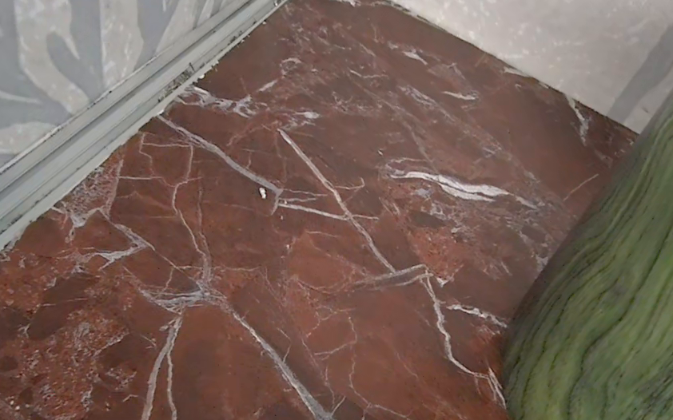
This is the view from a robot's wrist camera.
**Question:** What is the distance between the camera and the point at [348, 37] (inches)?
**Answer:** 20.5

**Question:** Which one's nearer, the point at [346, 62] or the point at [165, 236]?
**Answer:** point at [165, 236]

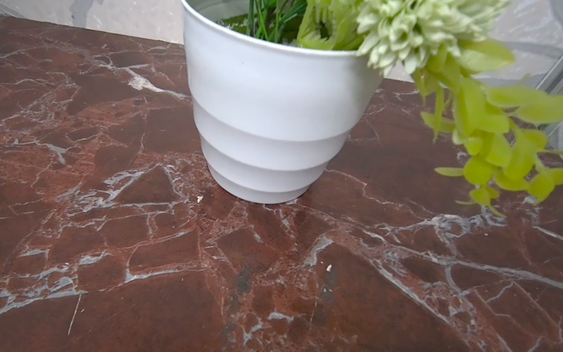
**Question:** What is the distance between the camera and the point at [19, 28] (inches)?
**Answer:** 13.9

**Question:** Which one's nearer, the point at [298, 228] or the point at [27, 300]?
**Answer:** point at [27, 300]

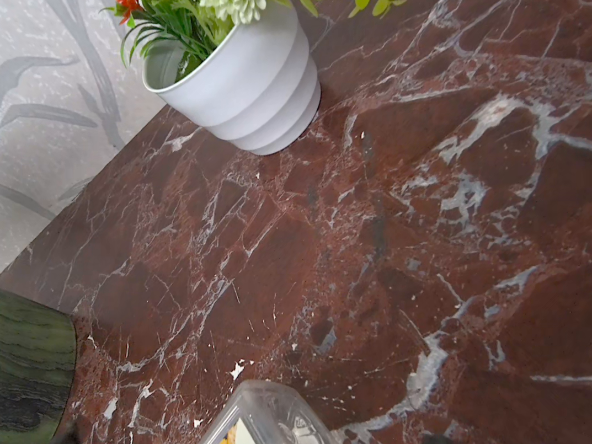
**Question:** What is the distance between the camera and the point at [576, 395] (inches)?
**Answer:** 7.0

**Question:** Which one's nearer, the point at [145, 117] or the point at [6, 16]?
**Answer:** point at [6, 16]

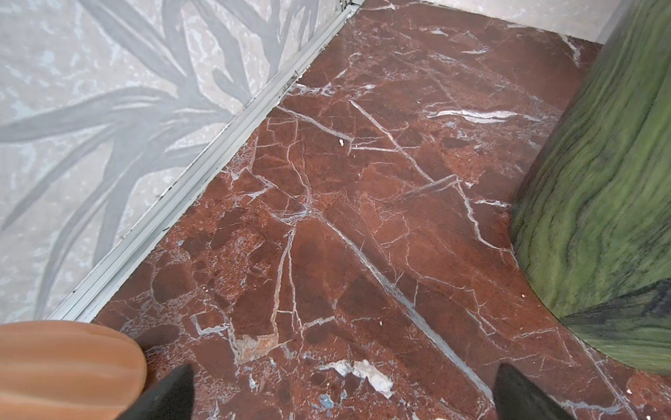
**Question:** What is the distance between the camera and the point at [404, 315] (inches)?
**Answer:** 9.5

**Question:** Which one's nearer, the point at [505, 122] or the point at [74, 97]?
**Answer:** point at [74, 97]

